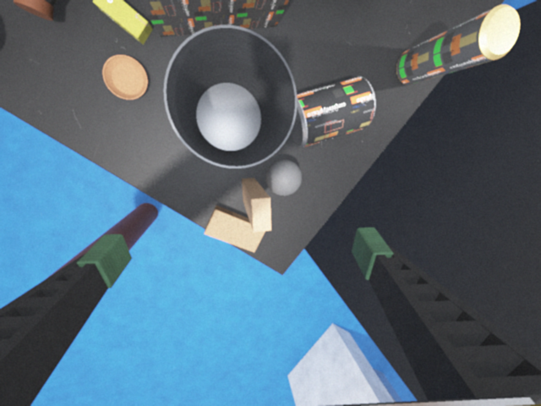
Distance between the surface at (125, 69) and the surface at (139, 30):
53mm
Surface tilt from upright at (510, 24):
90 deg
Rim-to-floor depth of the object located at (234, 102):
148mm
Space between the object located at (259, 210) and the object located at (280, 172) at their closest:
16mm
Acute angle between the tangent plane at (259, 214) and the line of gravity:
90 deg
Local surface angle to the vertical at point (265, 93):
3 deg
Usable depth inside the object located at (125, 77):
7mm
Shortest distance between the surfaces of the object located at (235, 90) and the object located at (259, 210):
38mm
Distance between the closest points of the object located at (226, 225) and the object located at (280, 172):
63mm
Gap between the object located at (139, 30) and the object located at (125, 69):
23mm
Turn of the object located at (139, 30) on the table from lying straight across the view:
38 deg
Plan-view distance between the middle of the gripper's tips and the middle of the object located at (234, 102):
78mm
